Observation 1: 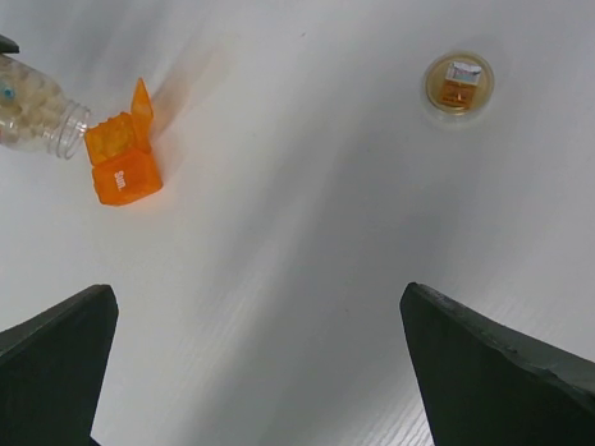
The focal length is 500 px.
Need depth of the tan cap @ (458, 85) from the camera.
0.298 m.
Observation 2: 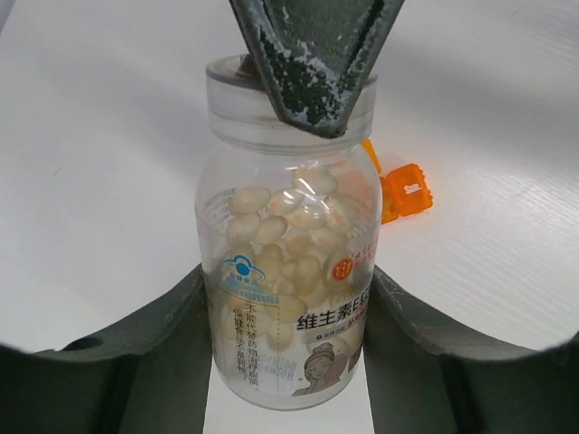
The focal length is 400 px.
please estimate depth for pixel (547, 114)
0.314 m.
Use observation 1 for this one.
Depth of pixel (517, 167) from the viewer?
0.297 m.
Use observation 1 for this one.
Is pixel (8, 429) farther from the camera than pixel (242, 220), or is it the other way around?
Pixel (242, 220).
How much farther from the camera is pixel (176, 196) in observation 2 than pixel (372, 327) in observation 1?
0.111 m.
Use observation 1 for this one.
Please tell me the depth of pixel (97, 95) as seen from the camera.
0.366 m.
